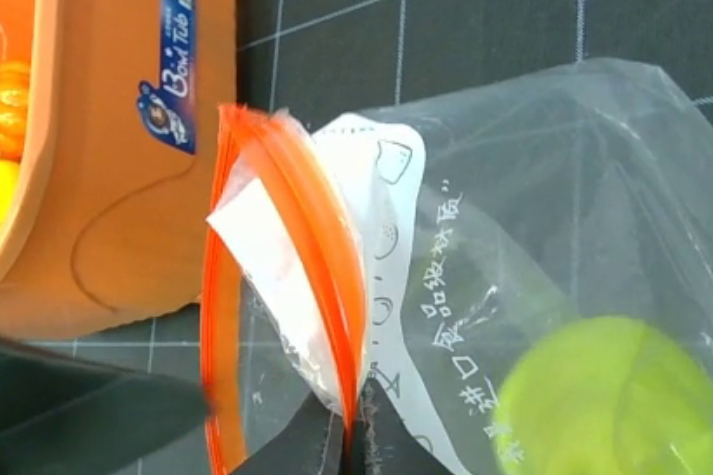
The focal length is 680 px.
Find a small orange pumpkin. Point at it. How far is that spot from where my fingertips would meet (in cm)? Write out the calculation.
Where the fingertips would meet: at (348, 400), depth ≈ 14.9 cm
Small orange pumpkin: at (7, 101), depth ≈ 51.2 cm
Ahead = object depth - fingertip depth = 51.2 - 14.9 = 36.3 cm
Right of the fingertips ≈ -26.5 cm
Down from the fingertips ≈ -18.1 cm
Total distance = √(ahead² + right² + down²) = √(36.3² + (-26.5)² + (-18.1)²) = 48.5 cm
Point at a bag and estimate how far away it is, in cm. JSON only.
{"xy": [541, 253], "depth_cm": 35.6}
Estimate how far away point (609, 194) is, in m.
0.34
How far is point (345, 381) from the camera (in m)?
0.12
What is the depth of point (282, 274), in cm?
13.5
